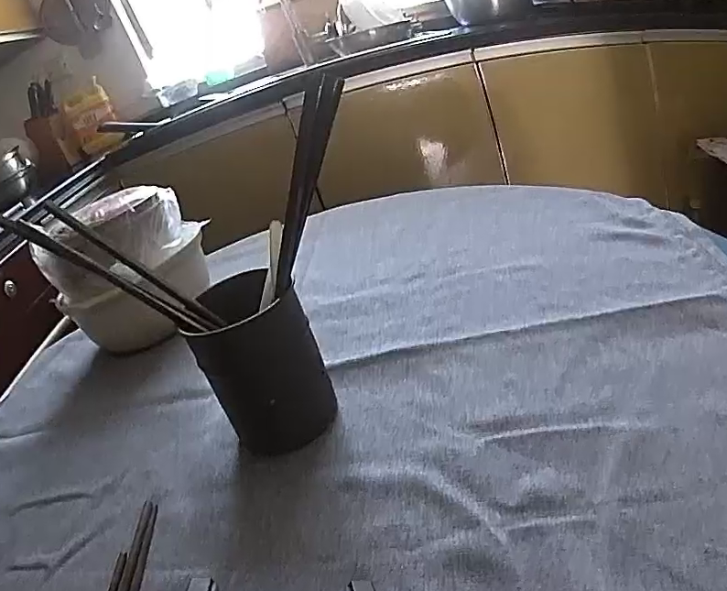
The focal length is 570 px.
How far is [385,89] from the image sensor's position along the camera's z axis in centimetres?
117.9

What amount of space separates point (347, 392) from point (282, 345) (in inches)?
3.43

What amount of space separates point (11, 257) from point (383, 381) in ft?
2.324

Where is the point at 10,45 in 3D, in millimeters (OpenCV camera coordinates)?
(-1005, -857, 1376)

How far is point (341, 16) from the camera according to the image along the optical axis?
1352 millimetres

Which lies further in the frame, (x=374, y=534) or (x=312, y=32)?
(x=312, y=32)

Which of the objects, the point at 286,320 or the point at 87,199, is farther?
the point at 87,199

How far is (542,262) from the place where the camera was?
501 mm

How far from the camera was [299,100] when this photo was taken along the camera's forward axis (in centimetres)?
119.0

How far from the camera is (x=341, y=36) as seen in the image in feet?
4.492

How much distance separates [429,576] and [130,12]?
6.260ft

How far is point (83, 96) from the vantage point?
159.2cm

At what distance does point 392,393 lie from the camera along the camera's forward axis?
0.390 metres

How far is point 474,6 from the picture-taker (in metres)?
1.432

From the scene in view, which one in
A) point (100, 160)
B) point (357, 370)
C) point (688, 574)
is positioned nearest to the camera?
point (688, 574)

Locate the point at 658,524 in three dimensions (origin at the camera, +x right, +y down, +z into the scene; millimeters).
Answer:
(153, 102, 239)

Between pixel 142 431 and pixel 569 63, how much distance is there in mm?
1167
